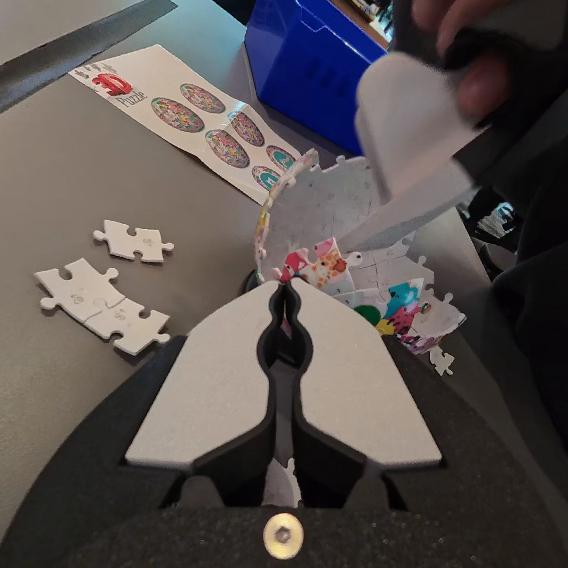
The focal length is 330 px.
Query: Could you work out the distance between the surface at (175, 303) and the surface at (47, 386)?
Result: 2.8 inches.
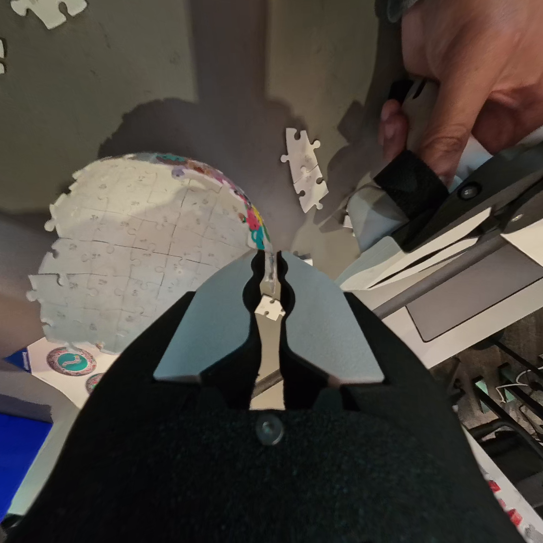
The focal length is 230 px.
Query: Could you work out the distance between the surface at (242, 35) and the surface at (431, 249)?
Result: 7.3 inches.
